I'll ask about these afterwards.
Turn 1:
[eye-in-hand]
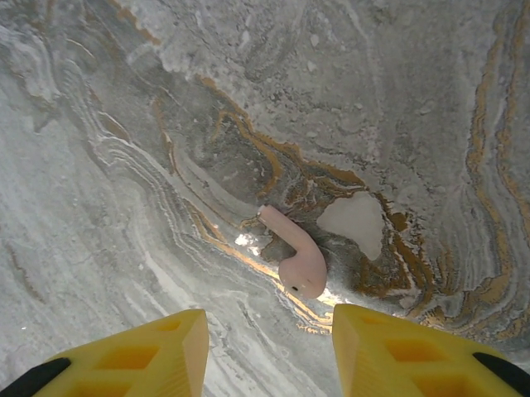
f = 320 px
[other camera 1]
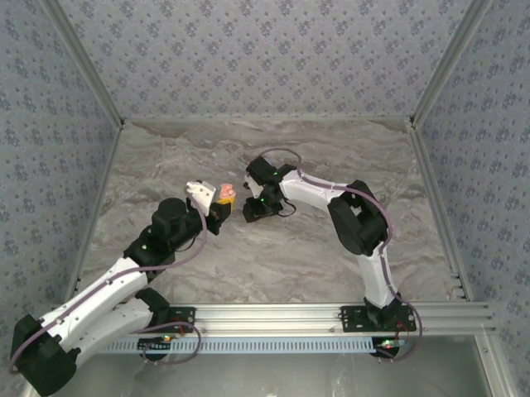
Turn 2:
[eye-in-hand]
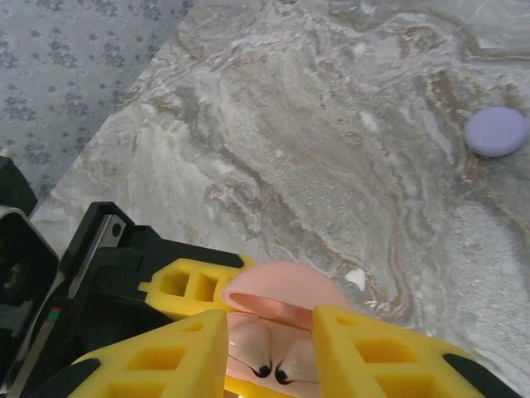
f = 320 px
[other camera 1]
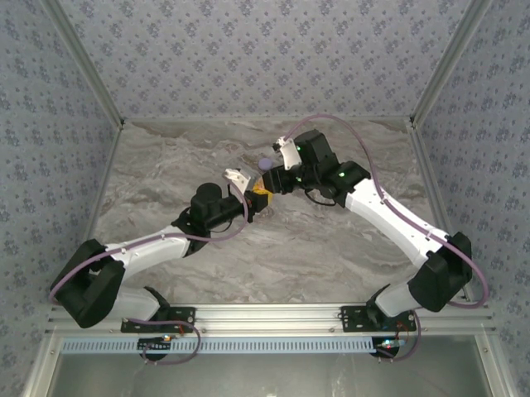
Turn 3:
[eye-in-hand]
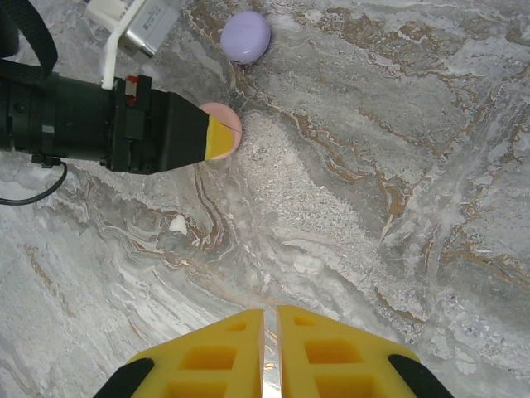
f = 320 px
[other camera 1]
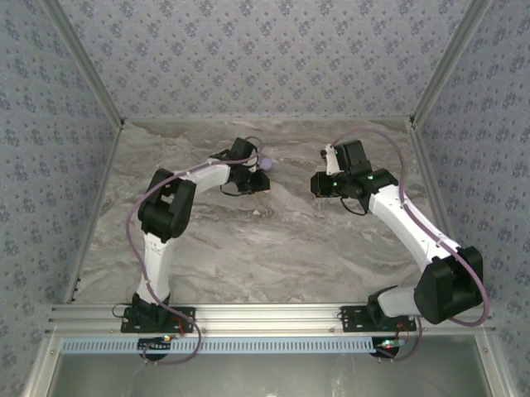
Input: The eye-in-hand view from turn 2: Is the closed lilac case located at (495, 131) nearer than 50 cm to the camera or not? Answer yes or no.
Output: yes
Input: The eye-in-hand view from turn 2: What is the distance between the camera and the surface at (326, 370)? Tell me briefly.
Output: 7.7 cm, roughly.
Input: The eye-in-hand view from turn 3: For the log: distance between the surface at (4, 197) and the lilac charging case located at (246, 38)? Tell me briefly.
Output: 38.5 cm or so.
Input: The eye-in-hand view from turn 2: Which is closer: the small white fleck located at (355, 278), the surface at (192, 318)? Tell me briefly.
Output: Going with the surface at (192, 318).
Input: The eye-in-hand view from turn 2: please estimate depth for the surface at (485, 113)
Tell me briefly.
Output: It's about 30.8 cm away.
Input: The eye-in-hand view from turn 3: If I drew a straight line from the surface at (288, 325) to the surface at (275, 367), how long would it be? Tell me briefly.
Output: It comes to 21.1 cm.
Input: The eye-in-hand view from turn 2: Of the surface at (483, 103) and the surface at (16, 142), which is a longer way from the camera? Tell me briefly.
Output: I'd go with the surface at (16, 142).
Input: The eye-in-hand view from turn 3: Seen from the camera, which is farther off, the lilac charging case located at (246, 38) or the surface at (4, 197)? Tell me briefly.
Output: Looks like the surface at (4, 197).
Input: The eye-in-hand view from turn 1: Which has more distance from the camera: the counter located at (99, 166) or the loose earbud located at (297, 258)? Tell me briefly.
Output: The counter, it's more distant.
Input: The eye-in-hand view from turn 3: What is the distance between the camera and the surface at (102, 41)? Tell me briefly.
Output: I'd say 40.3 cm.
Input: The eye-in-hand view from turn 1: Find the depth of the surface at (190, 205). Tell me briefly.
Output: Around 11.9 cm.
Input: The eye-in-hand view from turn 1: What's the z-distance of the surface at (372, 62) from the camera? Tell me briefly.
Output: I'd estimate 8.7 cm.
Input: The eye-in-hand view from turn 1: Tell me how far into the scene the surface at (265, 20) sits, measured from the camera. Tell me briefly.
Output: Looks like 9.3 cm.
